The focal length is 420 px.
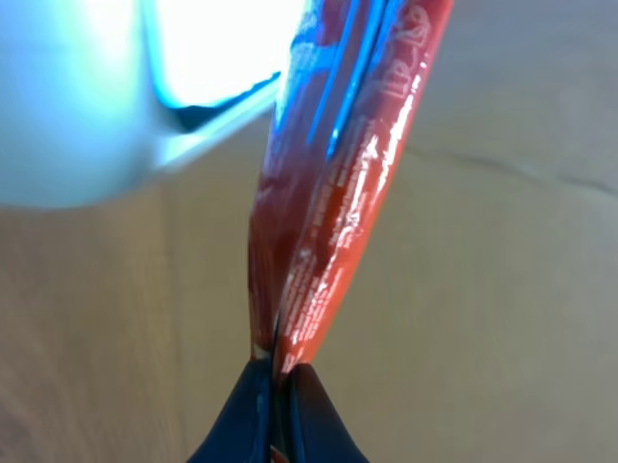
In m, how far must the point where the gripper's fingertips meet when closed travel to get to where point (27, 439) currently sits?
0.144

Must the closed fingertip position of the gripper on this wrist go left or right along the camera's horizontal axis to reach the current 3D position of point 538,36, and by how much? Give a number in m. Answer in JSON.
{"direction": "right", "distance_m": 0.112}

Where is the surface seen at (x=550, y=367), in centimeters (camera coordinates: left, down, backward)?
(-19.7, 11.1, -35.2)

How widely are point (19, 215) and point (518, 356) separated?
36.2 centimetres

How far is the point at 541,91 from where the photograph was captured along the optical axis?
0.702ft

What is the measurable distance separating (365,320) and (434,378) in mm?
101

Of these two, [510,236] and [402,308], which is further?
[402,308]

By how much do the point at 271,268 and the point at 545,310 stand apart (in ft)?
0.956

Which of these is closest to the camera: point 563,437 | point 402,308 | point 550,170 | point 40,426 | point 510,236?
point 40,426

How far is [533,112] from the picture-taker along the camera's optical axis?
221mm

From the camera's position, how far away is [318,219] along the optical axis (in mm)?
85

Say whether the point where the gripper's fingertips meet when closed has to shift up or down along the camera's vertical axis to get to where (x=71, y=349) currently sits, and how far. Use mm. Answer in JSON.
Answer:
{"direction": "down", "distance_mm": 20}

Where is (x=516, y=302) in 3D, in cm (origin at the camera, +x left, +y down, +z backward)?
(-15.2, 5.2, -31.3)

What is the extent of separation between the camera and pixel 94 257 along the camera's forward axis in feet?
0.620

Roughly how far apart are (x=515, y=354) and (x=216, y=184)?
0.904ft

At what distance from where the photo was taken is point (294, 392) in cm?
7.6

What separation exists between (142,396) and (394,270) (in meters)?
0.207

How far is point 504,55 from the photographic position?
0.674 feet

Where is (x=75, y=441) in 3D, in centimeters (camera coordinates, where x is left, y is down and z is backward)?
(12.2, 11.0, -20.9)

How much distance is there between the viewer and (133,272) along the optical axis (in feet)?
0.771

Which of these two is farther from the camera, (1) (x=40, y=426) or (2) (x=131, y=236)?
(2) (x=131, y=236)

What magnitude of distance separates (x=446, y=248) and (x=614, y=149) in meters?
0.108

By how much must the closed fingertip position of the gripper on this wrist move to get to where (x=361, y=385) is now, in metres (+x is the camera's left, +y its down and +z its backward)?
(-0.057, 0.121, -0.329)

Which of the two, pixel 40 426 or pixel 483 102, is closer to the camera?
pixel 40 426

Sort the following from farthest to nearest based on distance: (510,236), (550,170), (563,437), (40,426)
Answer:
1. (563,437)
2. (510,236)
3. (550,170)
4. (40,426)

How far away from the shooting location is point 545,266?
0.286 meters

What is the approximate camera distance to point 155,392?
12.91 inches
